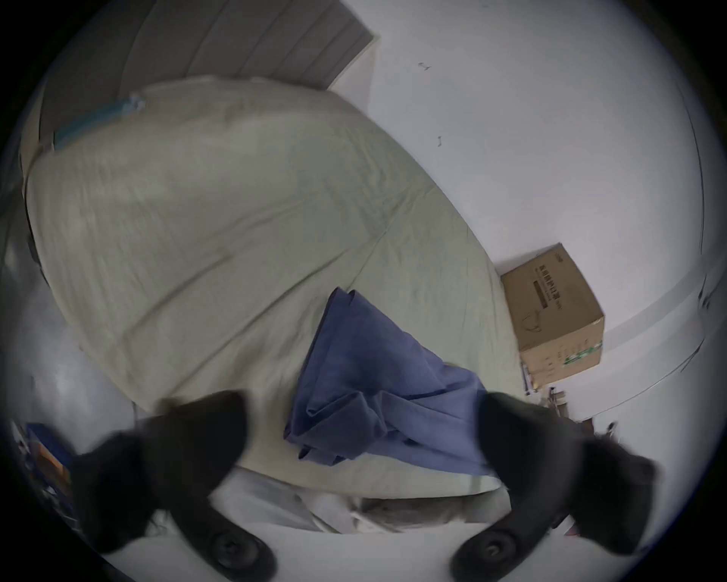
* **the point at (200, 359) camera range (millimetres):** 105
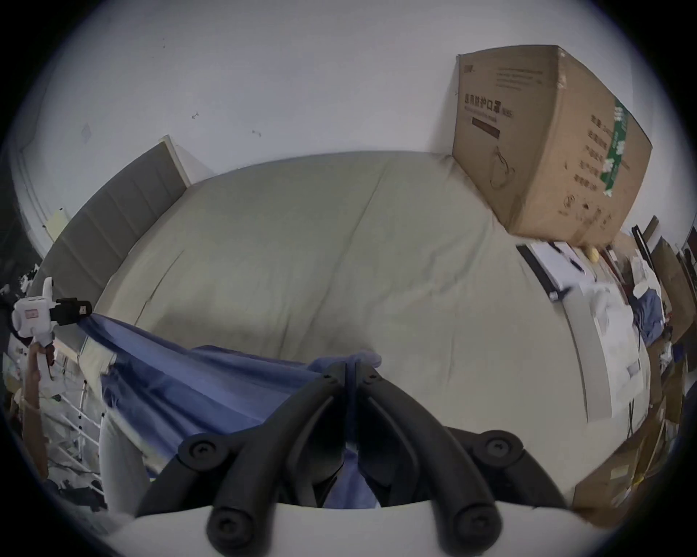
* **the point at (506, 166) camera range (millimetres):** 384
